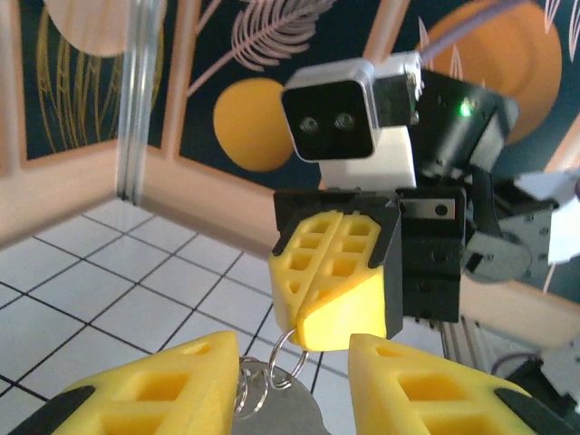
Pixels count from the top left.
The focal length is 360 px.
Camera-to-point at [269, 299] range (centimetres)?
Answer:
60.6cm
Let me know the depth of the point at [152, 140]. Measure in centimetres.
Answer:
77.3cm
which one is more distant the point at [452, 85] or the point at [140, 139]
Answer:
The point at [140, 139]
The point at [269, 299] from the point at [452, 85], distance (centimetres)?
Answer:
46.3cm
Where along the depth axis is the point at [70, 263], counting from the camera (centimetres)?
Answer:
55.1cm
